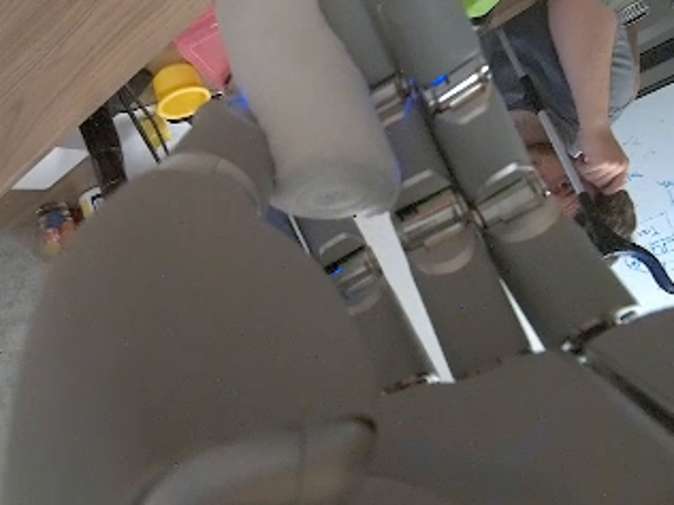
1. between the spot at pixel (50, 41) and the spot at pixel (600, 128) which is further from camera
The spot at pixel (600, 128)
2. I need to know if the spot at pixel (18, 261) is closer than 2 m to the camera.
Yes
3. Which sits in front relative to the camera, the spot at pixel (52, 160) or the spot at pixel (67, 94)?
The spot at pixel (67, 94)
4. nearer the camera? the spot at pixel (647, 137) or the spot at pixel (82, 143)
The spot at pixel (82, 143)
